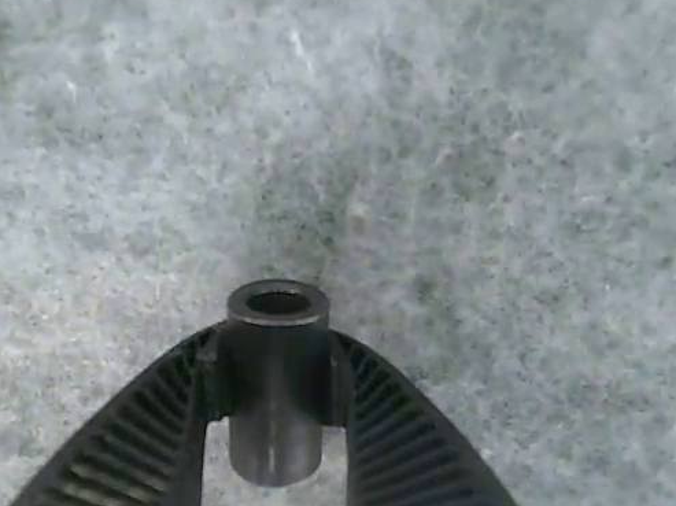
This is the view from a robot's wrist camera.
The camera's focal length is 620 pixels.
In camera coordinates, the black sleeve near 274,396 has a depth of 11.5 cm.
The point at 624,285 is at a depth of 14.6 cm.
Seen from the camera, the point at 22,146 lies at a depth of 13.2 cm.
